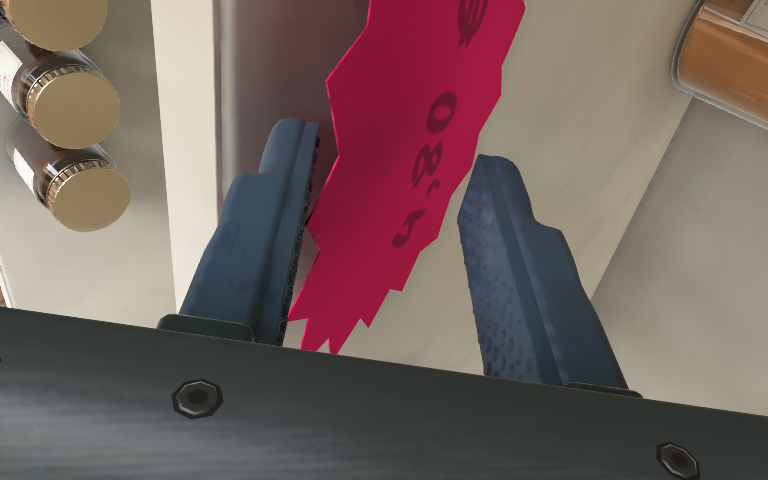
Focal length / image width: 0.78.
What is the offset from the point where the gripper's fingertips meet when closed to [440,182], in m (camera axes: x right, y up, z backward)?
(0.017, 0.003, -0.056)

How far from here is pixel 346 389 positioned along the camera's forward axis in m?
0.063

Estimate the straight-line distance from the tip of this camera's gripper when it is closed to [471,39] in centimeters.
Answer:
4.9

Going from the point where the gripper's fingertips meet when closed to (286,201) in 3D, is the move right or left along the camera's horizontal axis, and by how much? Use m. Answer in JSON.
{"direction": "left", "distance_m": 0.020}

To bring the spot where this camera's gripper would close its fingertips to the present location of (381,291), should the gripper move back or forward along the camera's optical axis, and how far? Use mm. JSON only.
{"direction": "forward", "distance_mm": 55}

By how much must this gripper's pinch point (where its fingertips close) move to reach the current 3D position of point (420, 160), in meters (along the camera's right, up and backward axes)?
(0.009, 0.007, -0.027)

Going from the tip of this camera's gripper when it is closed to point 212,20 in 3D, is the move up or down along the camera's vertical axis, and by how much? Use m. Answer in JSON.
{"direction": "up", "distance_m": 0.030}

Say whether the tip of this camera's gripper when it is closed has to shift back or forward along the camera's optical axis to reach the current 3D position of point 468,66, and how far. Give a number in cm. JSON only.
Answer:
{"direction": "forward", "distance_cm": 2.6}

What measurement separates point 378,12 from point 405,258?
11.0 cm

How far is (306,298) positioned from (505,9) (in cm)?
10.7

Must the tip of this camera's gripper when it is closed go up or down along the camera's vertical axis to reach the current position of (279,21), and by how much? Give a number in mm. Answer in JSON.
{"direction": "up", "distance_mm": 33}

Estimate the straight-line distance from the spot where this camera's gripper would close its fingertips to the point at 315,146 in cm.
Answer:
2.3

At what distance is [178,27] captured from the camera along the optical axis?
0.464ft

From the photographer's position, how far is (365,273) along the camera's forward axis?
182 millimetres

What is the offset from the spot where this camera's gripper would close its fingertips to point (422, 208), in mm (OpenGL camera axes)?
(11, -6, -52)

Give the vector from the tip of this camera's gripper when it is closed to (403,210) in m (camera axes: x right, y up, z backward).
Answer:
(0.004, -0.008, -0.034)

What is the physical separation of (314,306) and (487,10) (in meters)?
0.095

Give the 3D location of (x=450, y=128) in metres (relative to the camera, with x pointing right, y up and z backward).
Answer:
(0.021, 0.035, -0.190)

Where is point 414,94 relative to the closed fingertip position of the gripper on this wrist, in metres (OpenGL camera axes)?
(0.006, 0.020, 0.000)

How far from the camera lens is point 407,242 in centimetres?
20.7
